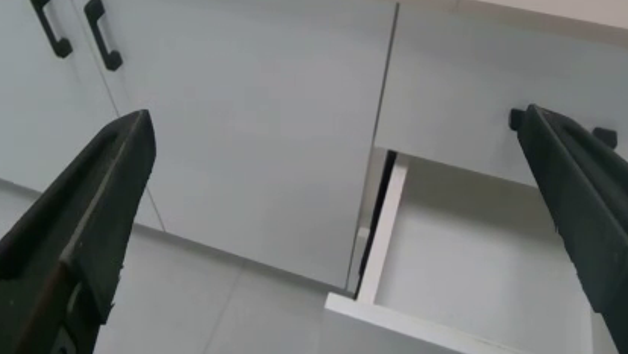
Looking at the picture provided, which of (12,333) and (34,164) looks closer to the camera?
(12,333)

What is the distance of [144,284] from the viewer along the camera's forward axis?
1028 mm

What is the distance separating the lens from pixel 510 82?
1.544 ft

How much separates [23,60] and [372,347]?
0.59m

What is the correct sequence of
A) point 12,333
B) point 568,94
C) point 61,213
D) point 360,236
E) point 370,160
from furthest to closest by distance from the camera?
point 360,236 > point 370,160 > point 568,94 > point 61,213 > point 12,333

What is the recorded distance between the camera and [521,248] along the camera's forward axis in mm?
740

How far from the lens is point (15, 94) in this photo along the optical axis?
74.6 centimetres

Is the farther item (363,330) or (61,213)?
(363,330)

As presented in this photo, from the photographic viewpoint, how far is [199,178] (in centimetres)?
78.4

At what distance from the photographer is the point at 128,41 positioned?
1.893 ft

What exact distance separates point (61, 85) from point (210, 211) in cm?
31.2

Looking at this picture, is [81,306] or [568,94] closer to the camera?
[81,306]

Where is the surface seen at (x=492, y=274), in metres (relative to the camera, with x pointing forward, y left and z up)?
(0.715, -0.250, -0.136)

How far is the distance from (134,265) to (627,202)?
1071 mm

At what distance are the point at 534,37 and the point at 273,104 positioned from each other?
11.62 inches

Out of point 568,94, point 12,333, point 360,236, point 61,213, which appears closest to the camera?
point 12,333

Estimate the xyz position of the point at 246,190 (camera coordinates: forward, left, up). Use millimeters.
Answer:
(774, 107, -20)

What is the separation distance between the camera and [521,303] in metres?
0.69

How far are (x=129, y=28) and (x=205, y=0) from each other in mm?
121

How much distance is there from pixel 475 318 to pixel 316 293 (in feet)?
1.37

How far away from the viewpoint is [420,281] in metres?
0.70

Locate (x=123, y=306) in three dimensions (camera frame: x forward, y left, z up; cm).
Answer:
(100.8, 38.8, -26.0)

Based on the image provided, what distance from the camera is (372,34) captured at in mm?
468
